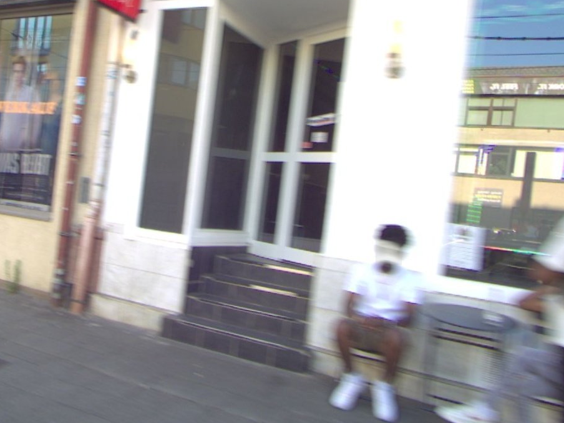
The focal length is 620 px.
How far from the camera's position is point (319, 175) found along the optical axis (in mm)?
7112

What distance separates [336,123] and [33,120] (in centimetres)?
368

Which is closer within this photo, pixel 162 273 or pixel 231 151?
pixel 162 273

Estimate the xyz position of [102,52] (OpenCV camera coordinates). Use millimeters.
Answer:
(-1882, -1610, 6243)

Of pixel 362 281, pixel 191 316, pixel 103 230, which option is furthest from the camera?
pixel 103 230

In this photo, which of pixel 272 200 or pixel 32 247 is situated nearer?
pixel 32 247

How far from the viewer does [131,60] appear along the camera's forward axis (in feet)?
19.5

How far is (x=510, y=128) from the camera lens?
9.72 m

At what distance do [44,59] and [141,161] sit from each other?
230 centimetres

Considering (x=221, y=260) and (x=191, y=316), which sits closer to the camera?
(x=191, y=316)

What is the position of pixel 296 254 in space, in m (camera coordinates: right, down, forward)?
(0.12, 0.42, 6.42)

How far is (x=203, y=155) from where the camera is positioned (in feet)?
19.0

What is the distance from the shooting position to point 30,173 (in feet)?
23.2

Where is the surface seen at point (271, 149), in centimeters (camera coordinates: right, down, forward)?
(-14, -67, 703)

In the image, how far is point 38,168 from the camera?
7.01 m

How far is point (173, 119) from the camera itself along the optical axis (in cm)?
584

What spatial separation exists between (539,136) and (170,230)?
260 inches

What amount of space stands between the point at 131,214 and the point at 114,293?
31.3 inches

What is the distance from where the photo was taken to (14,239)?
6663 millimetres

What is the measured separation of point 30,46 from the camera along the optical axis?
7.24 metres

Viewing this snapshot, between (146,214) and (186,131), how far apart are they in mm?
876

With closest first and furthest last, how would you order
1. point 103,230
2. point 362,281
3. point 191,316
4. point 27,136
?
point 362,281 < point 191,316 < point 103,230 < point 27,136

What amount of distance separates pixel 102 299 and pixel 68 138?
1746 millimetres
